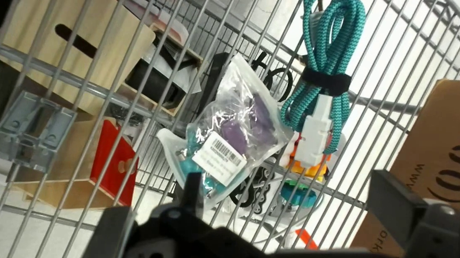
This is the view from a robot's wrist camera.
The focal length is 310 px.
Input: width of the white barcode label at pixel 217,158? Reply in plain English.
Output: The white barcode label at pixel 217,158 measures 32 millimetres across.
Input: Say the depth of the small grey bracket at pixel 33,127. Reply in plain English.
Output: The small grey bracket at pixel 33,127 lies at roughly 225 millimetres from the camera.
